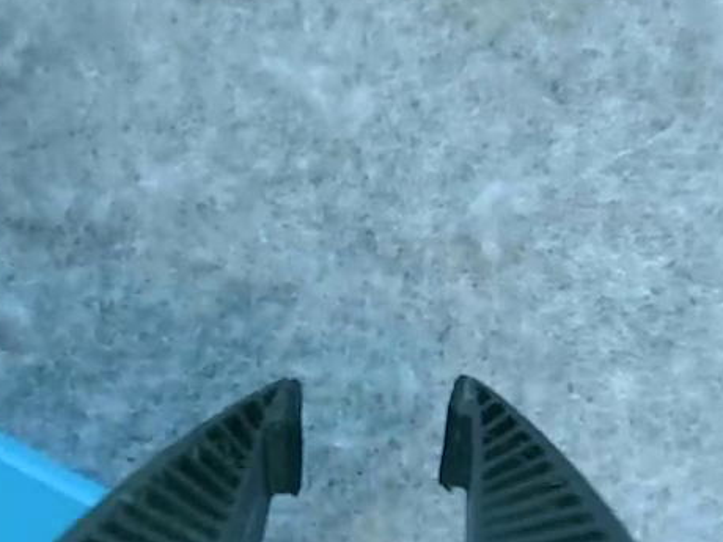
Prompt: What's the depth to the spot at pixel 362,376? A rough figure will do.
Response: about 14 centimeters

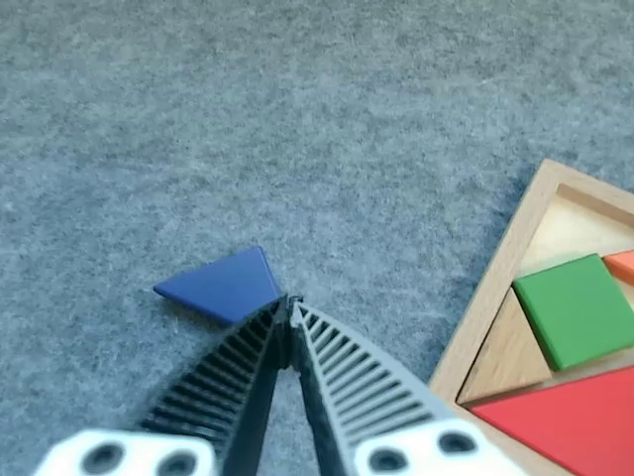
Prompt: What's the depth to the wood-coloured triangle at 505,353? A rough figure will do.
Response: about 16 centimeters

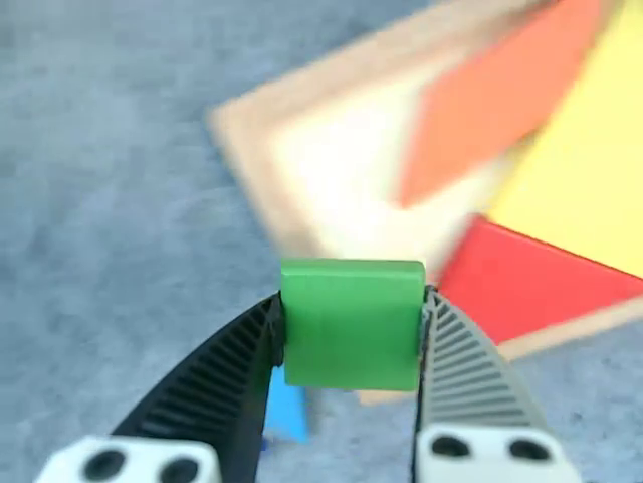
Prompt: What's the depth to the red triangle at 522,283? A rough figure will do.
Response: about 15 centimeters

